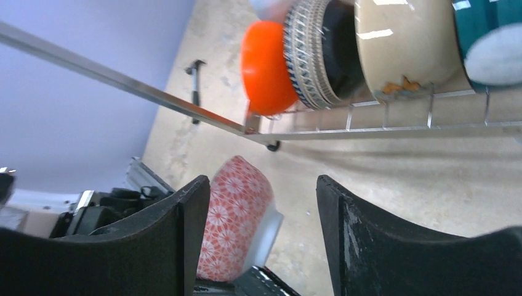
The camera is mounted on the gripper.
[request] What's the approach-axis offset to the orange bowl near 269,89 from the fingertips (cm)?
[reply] 15.0 cm.
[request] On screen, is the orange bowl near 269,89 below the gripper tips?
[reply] No.
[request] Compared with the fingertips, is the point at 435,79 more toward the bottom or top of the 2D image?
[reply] Top.
